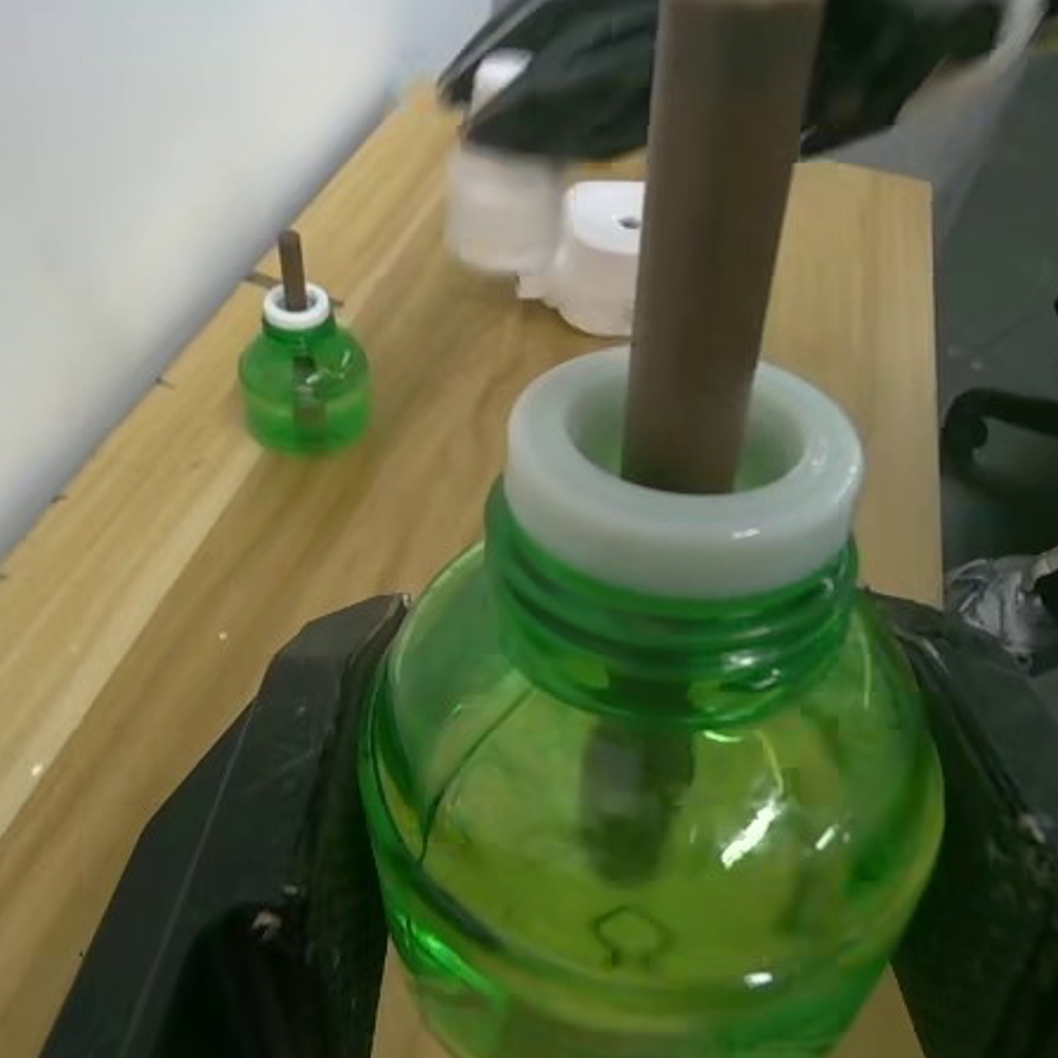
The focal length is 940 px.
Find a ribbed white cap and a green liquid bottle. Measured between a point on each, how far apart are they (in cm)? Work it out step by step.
Ribbed white cap: pixel (686, 546), depth ~ 5.6 cm
Green liquid bottle: pixel (303, 374), depth ~ 32.1 cm
Offset in the image plane ~ 10.2 cm
Depth offset = 32.1 - 5.6 = 26.5 cm
Straight-line distance = sqrt(offset in the image plane**2 + depth offset**2) = sqrt(10.2**2 + 26.5**2) = 28.4 cm
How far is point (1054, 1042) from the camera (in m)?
0.062
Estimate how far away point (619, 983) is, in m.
0.064
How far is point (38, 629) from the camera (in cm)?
28.9
